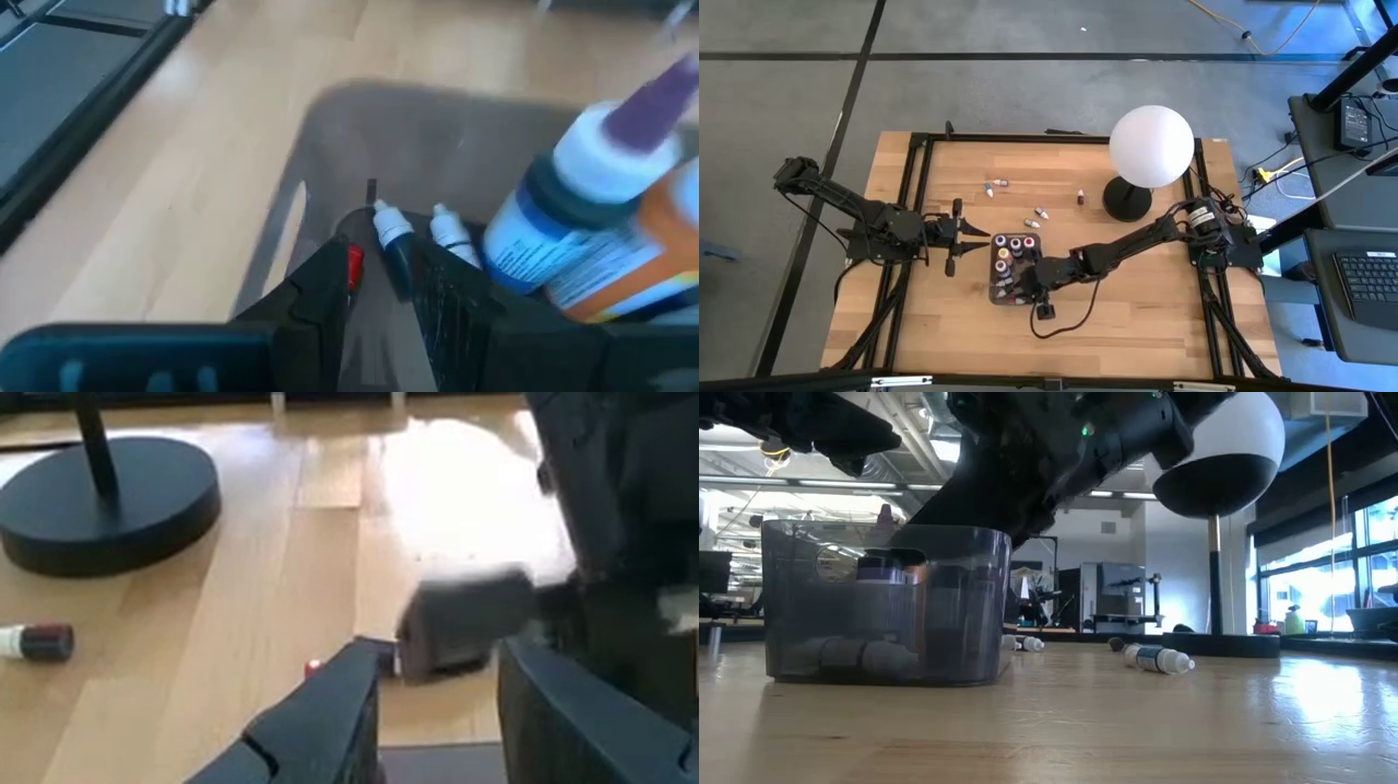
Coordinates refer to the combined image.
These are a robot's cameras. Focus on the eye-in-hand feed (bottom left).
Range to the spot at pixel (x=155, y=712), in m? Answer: 0.406
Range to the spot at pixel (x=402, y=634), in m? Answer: 0.254
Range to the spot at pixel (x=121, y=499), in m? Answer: 0.533
